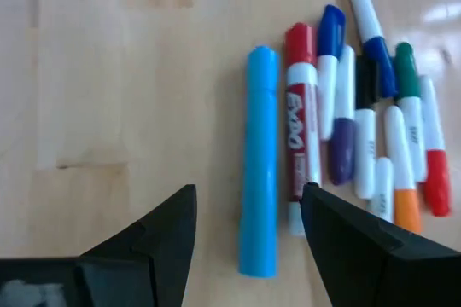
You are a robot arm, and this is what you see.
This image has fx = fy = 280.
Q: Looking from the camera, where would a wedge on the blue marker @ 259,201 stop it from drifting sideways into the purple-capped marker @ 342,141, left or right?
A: right
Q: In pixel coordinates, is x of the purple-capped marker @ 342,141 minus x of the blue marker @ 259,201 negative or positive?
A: positive
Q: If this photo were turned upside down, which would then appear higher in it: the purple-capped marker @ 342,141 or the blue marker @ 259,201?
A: the blue marker
